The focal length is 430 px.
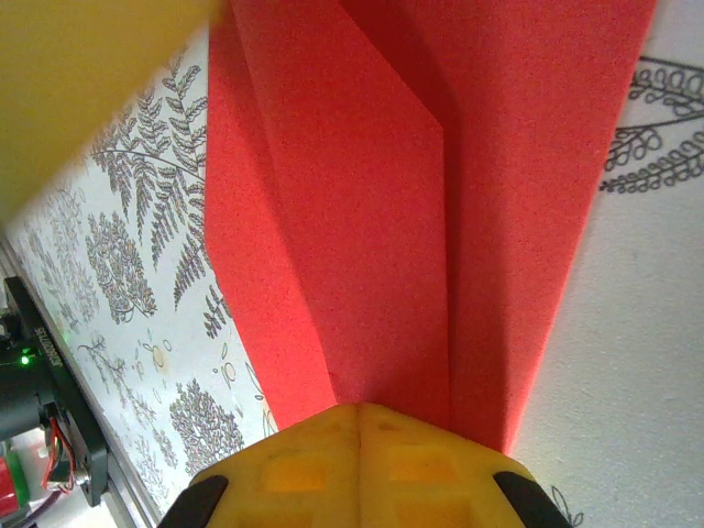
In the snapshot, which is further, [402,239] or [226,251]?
[226,251]

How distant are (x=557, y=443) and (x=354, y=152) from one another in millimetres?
59

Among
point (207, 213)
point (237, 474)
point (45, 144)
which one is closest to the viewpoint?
point (45, 144)

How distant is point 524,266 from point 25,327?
39.2 centimetres

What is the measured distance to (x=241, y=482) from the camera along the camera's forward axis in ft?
0.204

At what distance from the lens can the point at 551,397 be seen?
0.065 m

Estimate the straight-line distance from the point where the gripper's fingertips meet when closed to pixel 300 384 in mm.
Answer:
20

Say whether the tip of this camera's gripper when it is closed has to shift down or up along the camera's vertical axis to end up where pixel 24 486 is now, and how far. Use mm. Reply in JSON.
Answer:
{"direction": "down", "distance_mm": 298}

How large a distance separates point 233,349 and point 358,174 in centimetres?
7.5

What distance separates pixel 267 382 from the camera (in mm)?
117

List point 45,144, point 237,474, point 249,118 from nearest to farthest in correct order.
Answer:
point 45,144 < point 237,474 < point 249,118

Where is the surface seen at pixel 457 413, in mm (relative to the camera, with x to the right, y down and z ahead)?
(18, 26, 76)

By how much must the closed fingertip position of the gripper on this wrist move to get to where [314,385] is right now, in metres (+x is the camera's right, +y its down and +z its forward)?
(-0.011, -0.006, 0.009)

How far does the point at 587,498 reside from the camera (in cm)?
6.4

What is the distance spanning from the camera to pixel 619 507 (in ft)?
0.200

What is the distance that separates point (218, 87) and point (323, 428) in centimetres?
8.3

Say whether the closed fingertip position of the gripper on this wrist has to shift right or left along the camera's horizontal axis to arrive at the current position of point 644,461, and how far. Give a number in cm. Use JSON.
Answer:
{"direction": "right", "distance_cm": 3.8}

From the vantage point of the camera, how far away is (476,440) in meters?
0.074

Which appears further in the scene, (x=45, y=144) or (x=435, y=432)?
(x=435, y=432)

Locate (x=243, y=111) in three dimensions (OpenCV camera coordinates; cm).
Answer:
(-2.6, -3.6, 10.0)

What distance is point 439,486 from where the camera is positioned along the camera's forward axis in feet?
0.197

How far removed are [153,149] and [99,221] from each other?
73 mm

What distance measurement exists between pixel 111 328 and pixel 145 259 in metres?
0.071

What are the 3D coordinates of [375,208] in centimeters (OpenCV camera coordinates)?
(0.4, -1.0, 7.8)

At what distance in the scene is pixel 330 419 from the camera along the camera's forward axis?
0.270 ft

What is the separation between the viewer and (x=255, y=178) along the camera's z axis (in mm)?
102
